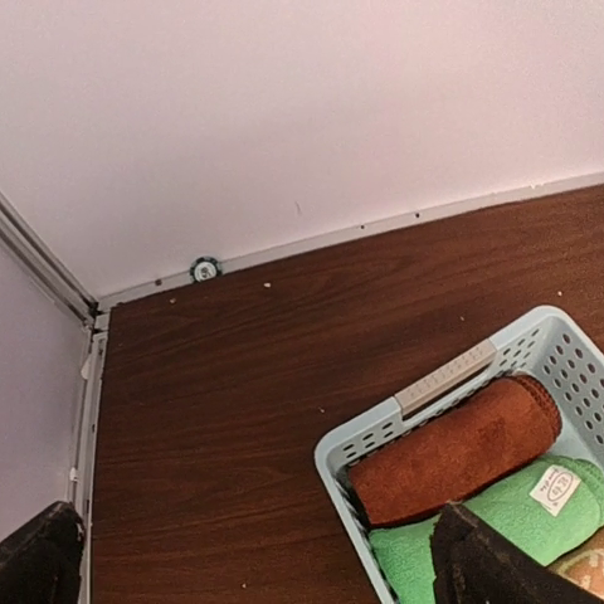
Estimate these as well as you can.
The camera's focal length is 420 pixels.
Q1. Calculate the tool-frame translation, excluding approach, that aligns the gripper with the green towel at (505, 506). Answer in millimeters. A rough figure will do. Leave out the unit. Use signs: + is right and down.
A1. [+158, +112]

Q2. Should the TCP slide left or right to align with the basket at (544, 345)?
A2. right

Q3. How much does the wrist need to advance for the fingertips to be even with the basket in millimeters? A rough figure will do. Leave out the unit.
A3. 179

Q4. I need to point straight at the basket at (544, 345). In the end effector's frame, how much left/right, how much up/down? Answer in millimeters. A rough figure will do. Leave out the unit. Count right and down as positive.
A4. [+223, +47]

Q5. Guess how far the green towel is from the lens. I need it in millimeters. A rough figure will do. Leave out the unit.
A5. 215

